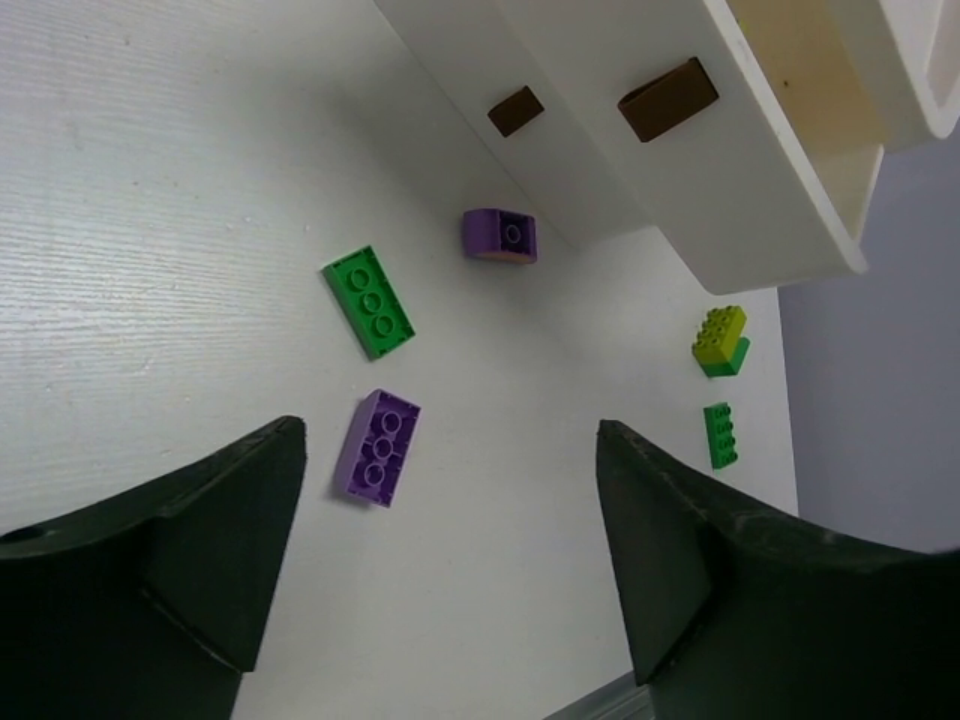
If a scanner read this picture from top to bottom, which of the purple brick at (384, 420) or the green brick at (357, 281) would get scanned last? The purple brick
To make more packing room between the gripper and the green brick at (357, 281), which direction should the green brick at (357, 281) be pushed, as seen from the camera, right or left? Left
